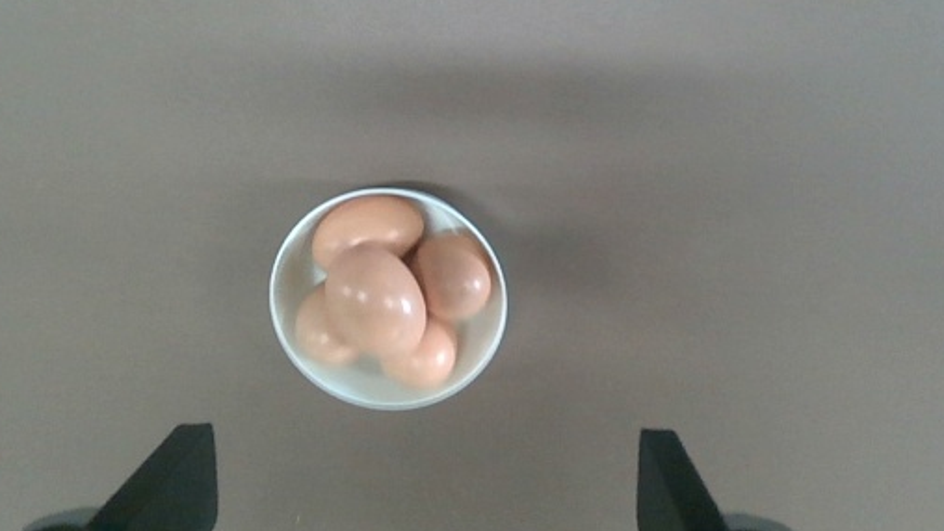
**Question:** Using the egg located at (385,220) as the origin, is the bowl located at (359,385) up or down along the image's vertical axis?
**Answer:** down

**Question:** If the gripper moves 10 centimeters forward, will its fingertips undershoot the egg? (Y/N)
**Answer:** Y

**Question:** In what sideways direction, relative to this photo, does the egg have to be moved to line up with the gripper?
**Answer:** right

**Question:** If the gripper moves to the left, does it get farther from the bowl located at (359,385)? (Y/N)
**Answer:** N

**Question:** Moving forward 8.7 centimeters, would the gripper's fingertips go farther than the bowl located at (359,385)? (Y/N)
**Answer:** N

